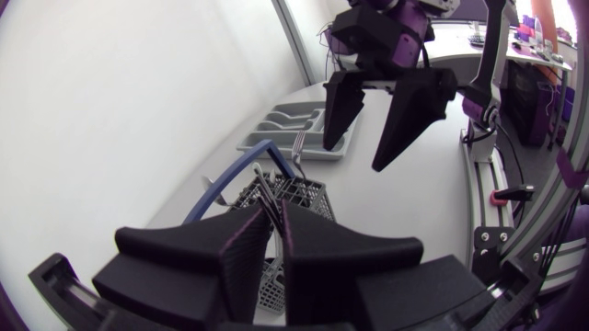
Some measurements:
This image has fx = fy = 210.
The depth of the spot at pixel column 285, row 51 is 1.271 m.
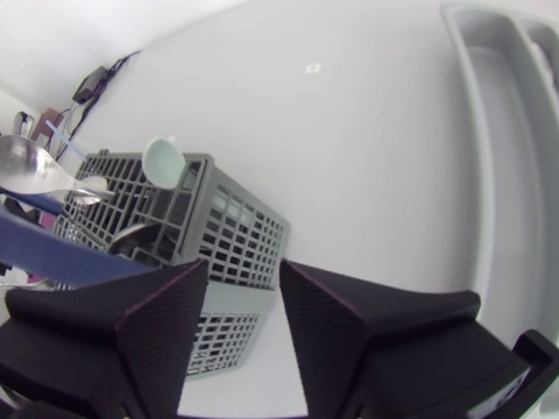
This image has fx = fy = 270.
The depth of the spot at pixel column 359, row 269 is 0.196 m.
